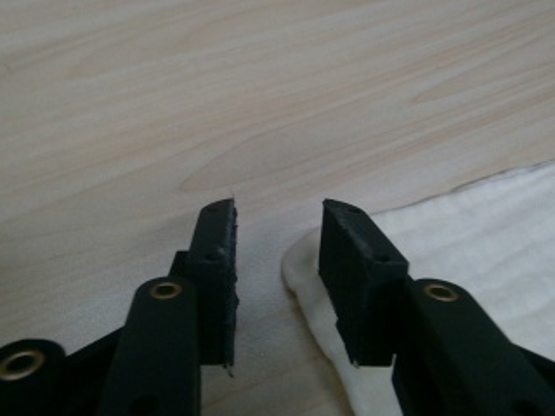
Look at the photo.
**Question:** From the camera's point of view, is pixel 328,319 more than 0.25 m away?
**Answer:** No

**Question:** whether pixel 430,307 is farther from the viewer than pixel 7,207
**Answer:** No

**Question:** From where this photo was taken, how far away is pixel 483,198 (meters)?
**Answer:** 0.137 m

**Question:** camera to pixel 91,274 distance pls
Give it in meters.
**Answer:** 0.108 m

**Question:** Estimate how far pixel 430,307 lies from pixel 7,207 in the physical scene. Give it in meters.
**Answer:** 0.124 m

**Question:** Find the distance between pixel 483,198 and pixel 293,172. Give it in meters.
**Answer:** 0.067 m

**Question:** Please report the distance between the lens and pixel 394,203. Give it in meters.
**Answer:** 0.132 m

